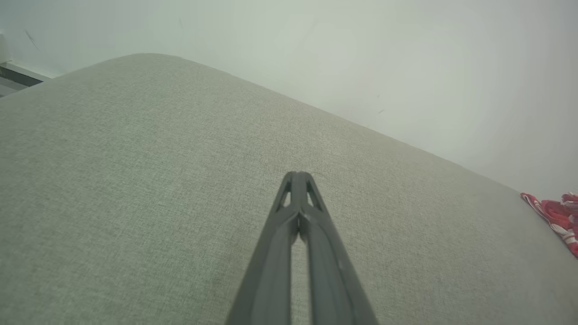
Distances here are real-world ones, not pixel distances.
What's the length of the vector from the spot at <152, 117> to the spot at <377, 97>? My estimate is 561mm.
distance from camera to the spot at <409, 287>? Roughly 190mm from the viewpoint.
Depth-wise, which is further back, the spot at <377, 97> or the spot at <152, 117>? The spot at <377, 97> sits farther back.
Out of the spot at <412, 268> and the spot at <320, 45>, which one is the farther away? The spot at <320, 45> sits farther back.
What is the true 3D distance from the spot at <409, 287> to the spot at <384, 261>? Approximately 29mm.
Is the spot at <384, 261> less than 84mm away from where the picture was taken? no
